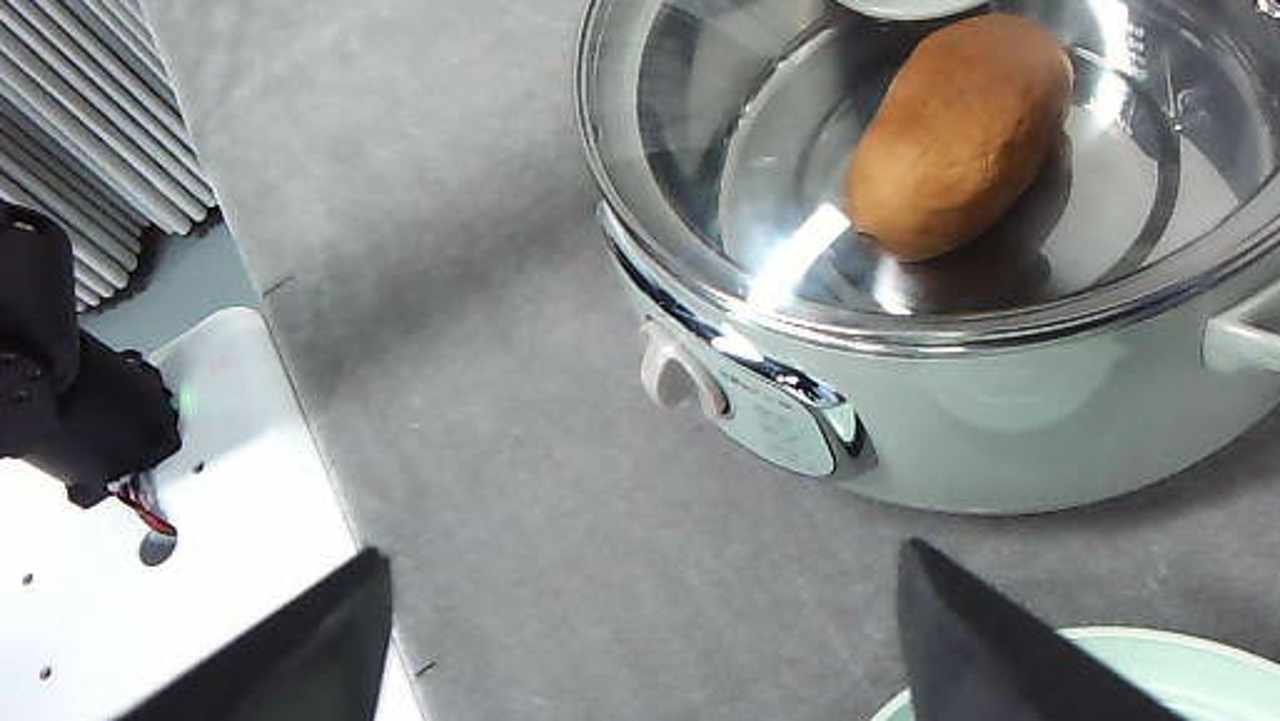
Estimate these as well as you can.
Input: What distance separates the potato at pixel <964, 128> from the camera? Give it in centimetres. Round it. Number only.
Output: 36
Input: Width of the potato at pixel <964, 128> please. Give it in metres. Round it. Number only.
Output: 0.05
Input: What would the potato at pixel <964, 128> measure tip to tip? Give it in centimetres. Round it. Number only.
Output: 9
